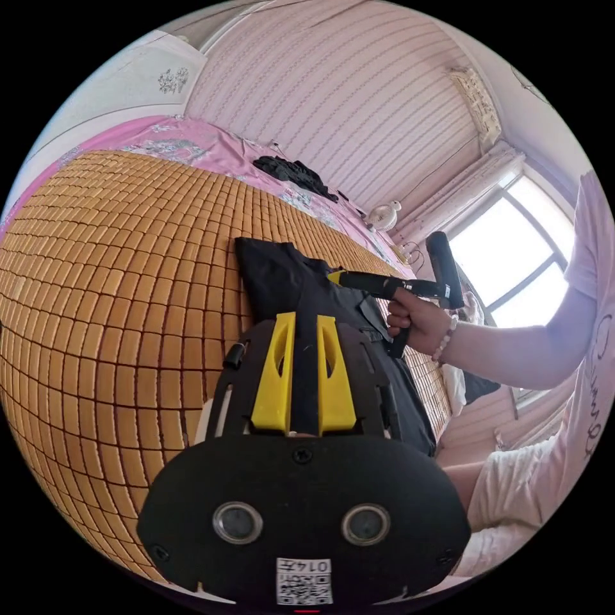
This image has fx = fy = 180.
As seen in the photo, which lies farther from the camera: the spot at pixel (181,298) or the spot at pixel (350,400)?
spot at pixel (181,298)
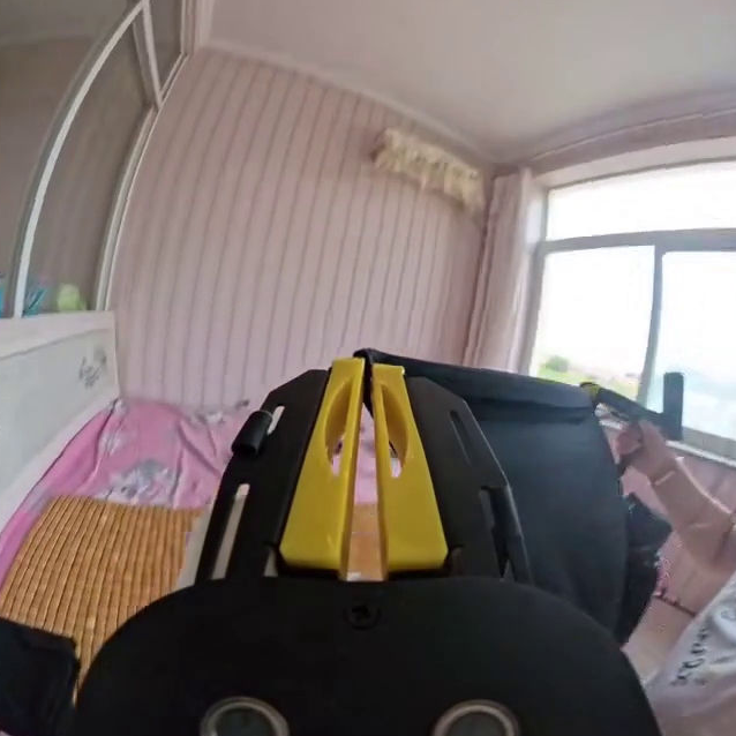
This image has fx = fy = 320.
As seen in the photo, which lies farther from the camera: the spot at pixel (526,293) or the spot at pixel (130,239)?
spot at pixel (526,293)
